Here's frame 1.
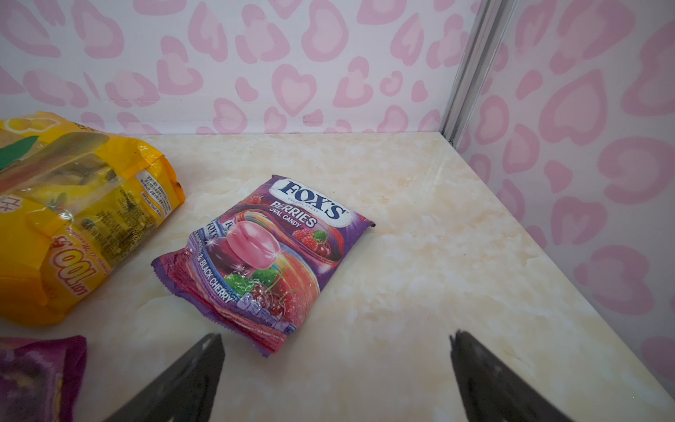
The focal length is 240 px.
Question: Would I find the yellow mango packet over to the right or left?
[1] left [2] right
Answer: [1]

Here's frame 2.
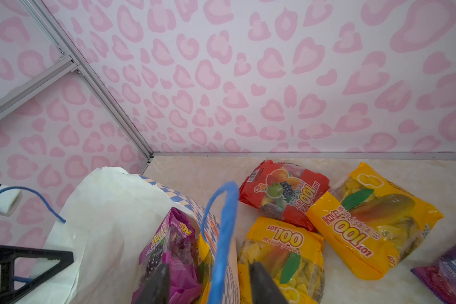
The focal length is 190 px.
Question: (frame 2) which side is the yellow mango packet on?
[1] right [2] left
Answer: [1]

